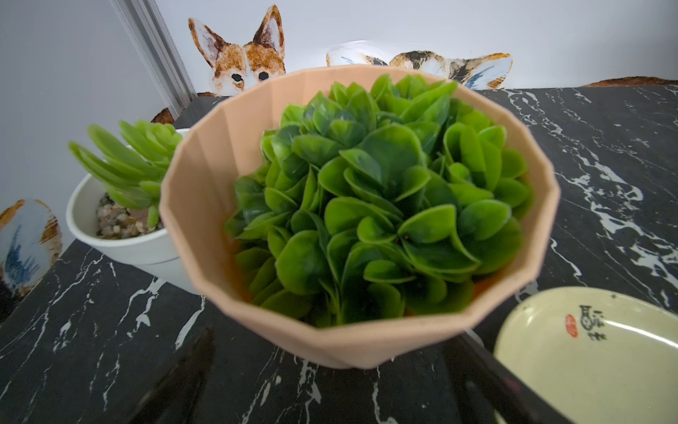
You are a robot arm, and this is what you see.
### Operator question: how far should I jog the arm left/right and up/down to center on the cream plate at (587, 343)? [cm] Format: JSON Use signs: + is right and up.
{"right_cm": 14.9, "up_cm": -4.0}

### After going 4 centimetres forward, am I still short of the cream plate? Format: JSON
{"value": false}

